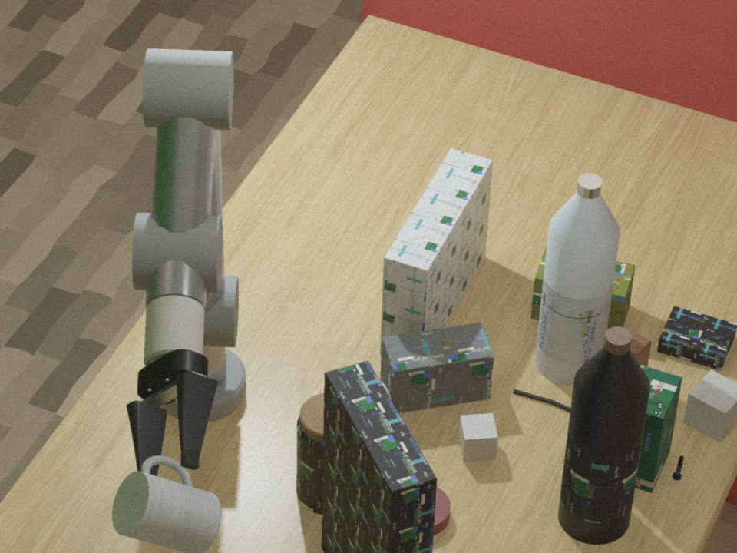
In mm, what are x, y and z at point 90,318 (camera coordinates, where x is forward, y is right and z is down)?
(4253, -498, 75)

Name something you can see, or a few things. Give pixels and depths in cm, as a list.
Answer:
- box [371, 471]: 256.6 cm

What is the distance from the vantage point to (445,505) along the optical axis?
2.879 metres

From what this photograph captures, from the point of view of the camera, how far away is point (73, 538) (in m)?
2.851

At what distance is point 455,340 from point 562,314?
13.9 cm

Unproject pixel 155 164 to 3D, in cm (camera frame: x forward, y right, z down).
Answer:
(267.5, -24.0, -12.6)

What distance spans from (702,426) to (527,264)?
37.0cm

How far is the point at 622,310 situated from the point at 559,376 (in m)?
0.126

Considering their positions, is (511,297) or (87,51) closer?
(511,297)

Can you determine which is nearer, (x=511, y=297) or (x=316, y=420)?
(x=316, y=420)

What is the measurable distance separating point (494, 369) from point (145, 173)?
1615mm

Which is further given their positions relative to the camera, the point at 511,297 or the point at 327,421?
the point at 511,297

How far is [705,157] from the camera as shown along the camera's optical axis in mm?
3398

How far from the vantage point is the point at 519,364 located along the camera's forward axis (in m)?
3.084

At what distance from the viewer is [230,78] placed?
2.655 meters

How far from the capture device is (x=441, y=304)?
10.079ft

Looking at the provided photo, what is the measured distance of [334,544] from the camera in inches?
109.84

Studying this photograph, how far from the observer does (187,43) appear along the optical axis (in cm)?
484.2
